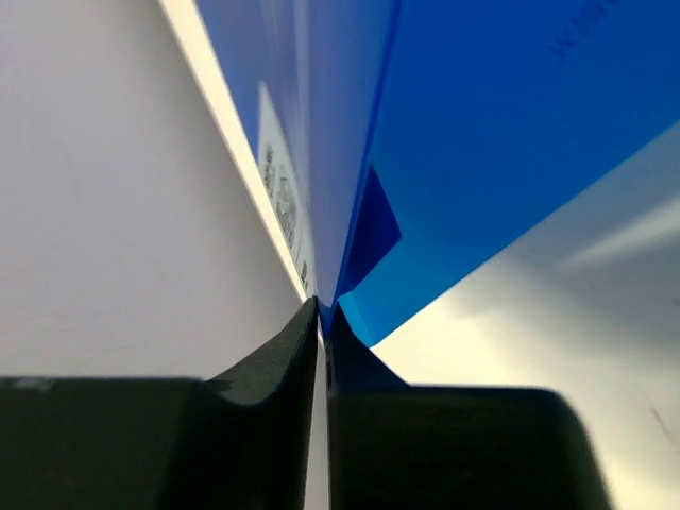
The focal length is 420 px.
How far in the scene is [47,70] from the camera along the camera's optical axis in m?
0.32

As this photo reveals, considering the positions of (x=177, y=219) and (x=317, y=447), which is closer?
(x=317, y=447)

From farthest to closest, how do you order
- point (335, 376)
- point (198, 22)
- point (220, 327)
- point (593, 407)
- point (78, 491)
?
point (220, 327) → point (198, 22) → point (593, 407) → point (335, 376) → point (78, 491)

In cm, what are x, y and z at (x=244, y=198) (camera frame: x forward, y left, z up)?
(35.2, 7.9, 5.0)

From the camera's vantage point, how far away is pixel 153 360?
0.975 feet

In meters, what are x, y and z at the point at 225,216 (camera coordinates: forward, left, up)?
(0.348, 0.094, 0.035)

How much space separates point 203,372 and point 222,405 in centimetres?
29.3

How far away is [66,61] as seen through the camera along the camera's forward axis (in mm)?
331

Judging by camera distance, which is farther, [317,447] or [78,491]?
[317,447]

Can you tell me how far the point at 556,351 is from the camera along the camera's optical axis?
0.15m

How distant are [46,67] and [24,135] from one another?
0.06 metres

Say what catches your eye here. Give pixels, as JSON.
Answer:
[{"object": "folder", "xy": [478, 138]}]

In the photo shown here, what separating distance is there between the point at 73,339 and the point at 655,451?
0.32m

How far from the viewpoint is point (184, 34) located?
1.033 ft

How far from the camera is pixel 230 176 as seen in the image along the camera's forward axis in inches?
13.99

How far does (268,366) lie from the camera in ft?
0.29

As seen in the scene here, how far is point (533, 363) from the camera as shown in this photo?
0.16 m
